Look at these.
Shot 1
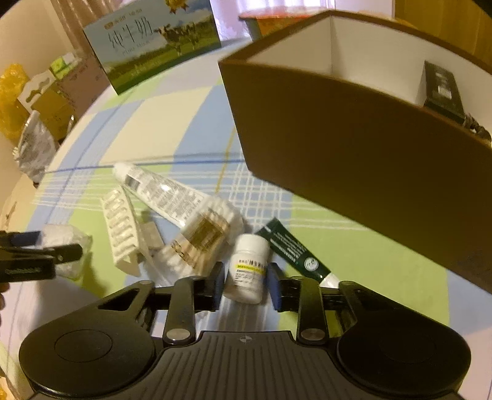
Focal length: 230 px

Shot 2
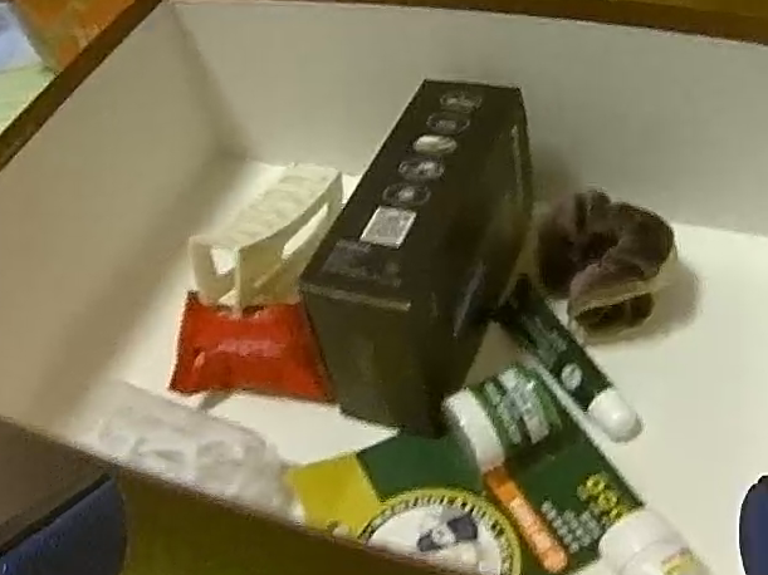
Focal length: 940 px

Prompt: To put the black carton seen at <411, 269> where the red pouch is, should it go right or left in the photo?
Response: Left

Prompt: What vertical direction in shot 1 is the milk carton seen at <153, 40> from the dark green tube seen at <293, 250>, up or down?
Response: Up

